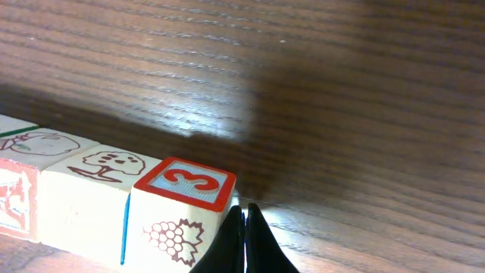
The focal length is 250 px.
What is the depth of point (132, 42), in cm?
9.3
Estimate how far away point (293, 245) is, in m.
0.105
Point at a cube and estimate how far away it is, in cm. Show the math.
Location: (183, 193)
Opposite edges: (129, 207), (217, 229)
Apparent size = sqrt((217 - 129)^2 + (229 - 207)^2) = 91 px
Actual size: about 2.8 cm
Depth = focal length * actual size / apparent size = 250 * 2.8 / 91 = 7.7 cm
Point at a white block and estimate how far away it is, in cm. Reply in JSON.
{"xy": [92, 179], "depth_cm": 7.8}
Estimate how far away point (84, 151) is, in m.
0.094
